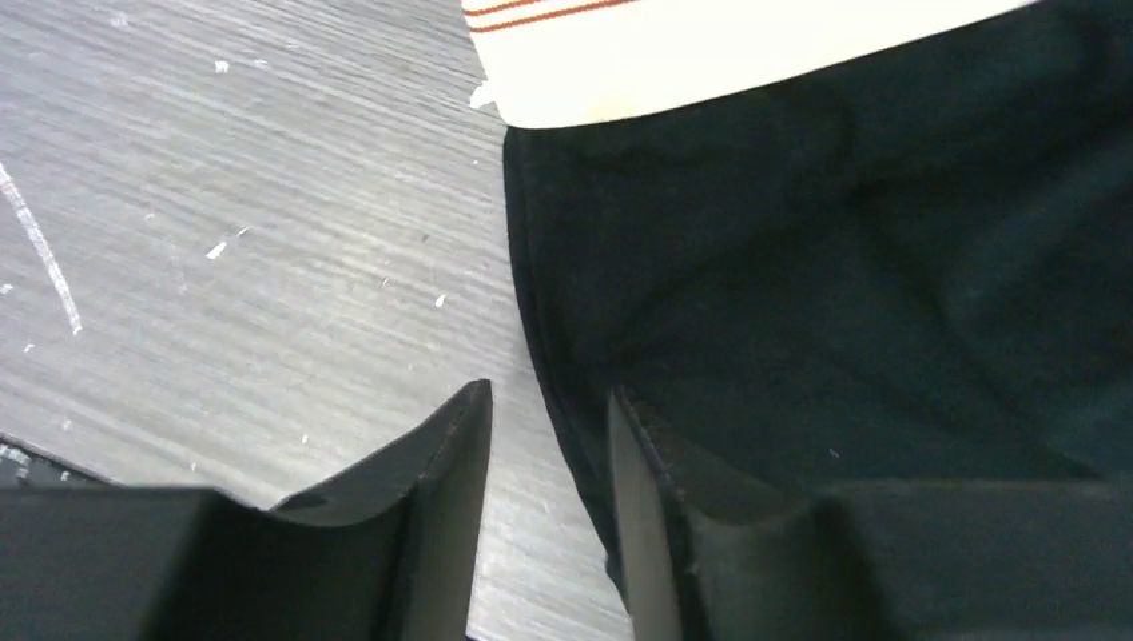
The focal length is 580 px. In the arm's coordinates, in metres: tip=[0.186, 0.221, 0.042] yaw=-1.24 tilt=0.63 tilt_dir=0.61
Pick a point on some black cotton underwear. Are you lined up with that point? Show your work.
Black cotton underwear: at (823, 250)
Going straight down, the gripper lands at: (565, 365)
Gap right in the image ≈ 0.070 m
Gap up in the image ≈ 0.035 m
Image right, in the arm's axes = (cos(yaw), sin(yaw)) = (cos(-1.24), sin(-1.24)) = (0.325, -0.946)
Image up, in the arm's axes = (-sin(yaw), cos(yaw)) = (0.946, 0.325)
Move = gap right × image right + gap up × image up = 0.070 × (0.325, -0.946) + 0.035 × (0.946, 0.325) = (0.056, -0.055) m
Target = tip + move = (0.186, 0.221) + (0.056, -0.055) = (0.242, 0.166) m
Distance to move = √(0.056² + (-0.055)²) = 0.078 m
Lined up (within 0.02 m)? 0.078 ≥ 0.02, so no
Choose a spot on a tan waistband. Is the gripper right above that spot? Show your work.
Tan waistband: at (592, 60)
Going straight down, the gripper lands at: (565, 365)
Gap right in the image ≈ 0.006 m
Gap up in the image ≈ 0.085 m
Image right, in the arm's axes = (cos(yaw), sin(yaw)) = (cos(-1.24), sin(-1.24)) = (0.325, -0.946)
Image up, in the arm's axes = (-sin(yaw), cos(yaw)) = (0.946, 0.325)
Move = gap right × image right + gap up × image up = 0.006 × (0.325, -0.946) + 0.085 × (0.946, 0.325) = (0.082, 0.022) m
Target = tip + move = (0.186, 0.221) + (0.082, 0.022) = (0.268, 0.243) m
Distance to move = √(0.082² + 0.022²) = 0.085 m
Lined up (within 0.02 m)? 0.085 ≥ 0.02, so no
